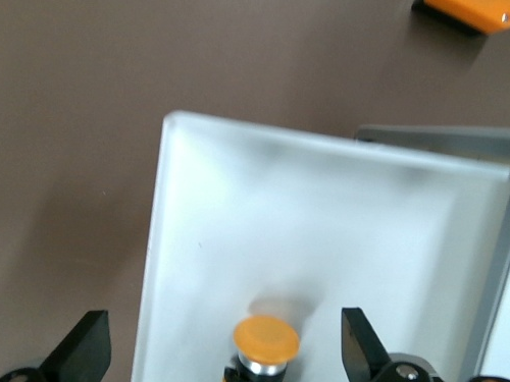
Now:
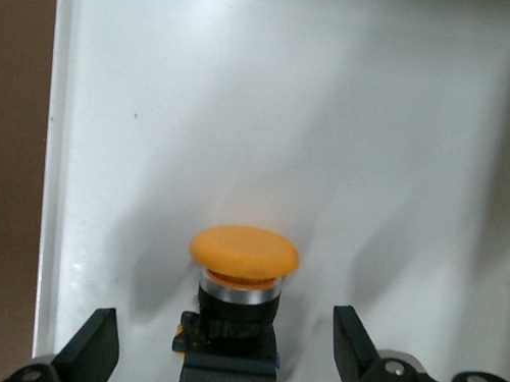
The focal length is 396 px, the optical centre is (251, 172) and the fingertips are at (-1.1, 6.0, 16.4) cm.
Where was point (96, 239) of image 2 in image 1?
[171, 320]
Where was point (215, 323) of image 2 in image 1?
out of view
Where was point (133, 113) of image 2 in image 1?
[198, 243]
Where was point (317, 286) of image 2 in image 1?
[311, 356]
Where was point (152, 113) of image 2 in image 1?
[210, 243]
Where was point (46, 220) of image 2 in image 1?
[142, 310]
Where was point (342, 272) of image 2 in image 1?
[327, 347]
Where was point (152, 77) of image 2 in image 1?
[211, 222]
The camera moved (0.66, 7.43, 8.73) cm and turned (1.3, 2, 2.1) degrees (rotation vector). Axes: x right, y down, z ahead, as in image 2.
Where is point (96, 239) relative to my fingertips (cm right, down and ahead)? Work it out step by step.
In image 1: (171, 320)
Lens distortion: small
With the camera's turn undone = (171, 320) rotated by (-1.3, -2, -2.1) degrees = (161, 335)
Disparity in y = 335 - 239 = 96 px
Pixels from centre = 335 - 172 = 163 px
Depth = (focal length × move down - pixels from centre × move ahead) / disparity = (396 × 7.43 - 163 × 8.73) / 96 = (2942.28 - 1422.99) / 96 = 1519.29 / 96 = 15.8 cm
Right of the camera = (x - centre x) × depth / focal length = (96 - 251) × 15.8 / 396 = -6.2 cm
Down from the camera = (y - centre y) × depth / focal length = (239 - 172) × 15.8 / 396 = 2.7 cm
From the fingertips = (right, down, depth) - fingertips = (-6.2, 2.7, 15.8) - (-1.1, 6.0, 16.4) = (-5.1, -3.3, -0.6) cm
Between the fingers? no
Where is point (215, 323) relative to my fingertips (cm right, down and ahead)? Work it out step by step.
In image 1: out of view, so can't triangulate
Depth ≈ 13.7 cm
Right of the camera = (x - centre x) × depth / focal length = (215 - 251) × 13.7 / 396 = -1.2 cm
Down from the camera = (y - centre y) × depth / focal length = (323 - 172) × 13.7 / 396 = 5.2 cm
From the fingertips = (right, down, depth) - fingertips = (-1.2, 5.2, 13.7) - (-1.1, 6.0, 16.4) = (-0.1, -0.8, -2.7) cm
Between the fingers? maybe
